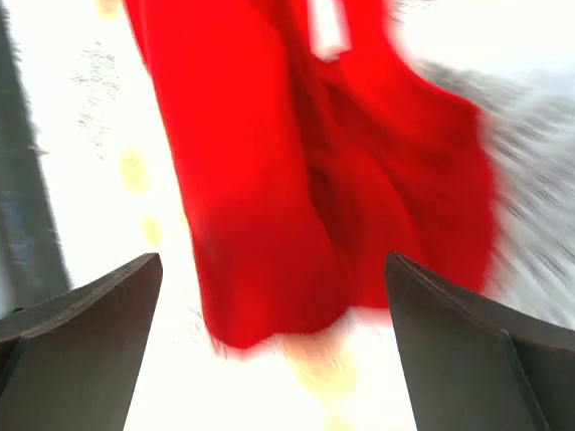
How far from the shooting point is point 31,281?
0.355m

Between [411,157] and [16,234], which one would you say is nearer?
[411,157]

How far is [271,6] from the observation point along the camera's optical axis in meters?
0.173

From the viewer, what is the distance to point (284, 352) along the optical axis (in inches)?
9.44

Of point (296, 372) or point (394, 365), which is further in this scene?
point (296, 372)

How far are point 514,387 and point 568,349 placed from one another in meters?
0.013

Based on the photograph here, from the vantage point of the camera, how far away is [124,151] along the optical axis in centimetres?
26.0

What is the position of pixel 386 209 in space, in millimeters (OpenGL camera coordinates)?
(47, 3, -191)

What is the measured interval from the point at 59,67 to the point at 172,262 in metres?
0.158

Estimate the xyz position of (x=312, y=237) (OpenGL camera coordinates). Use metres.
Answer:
(0.012, -0.011, -0.194)

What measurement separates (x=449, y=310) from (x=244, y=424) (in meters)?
0.225

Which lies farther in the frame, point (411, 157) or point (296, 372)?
point (296, 372)

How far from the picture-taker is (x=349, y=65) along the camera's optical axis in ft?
0.580

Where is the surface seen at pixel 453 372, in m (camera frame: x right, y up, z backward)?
(0.039, -0.037, -0.093)

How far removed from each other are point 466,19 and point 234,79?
3.85 inches

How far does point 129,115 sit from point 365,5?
16.0 cm

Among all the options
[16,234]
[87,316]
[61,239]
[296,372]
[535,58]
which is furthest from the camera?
[16,234]

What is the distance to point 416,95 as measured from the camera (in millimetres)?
171

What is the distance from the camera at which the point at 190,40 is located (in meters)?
0.169

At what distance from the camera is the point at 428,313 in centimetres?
10.8

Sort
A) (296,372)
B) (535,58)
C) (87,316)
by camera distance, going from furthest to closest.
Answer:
(296,372)
(535,58)
(87,316)

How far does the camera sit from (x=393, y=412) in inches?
8.50

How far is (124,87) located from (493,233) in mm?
225
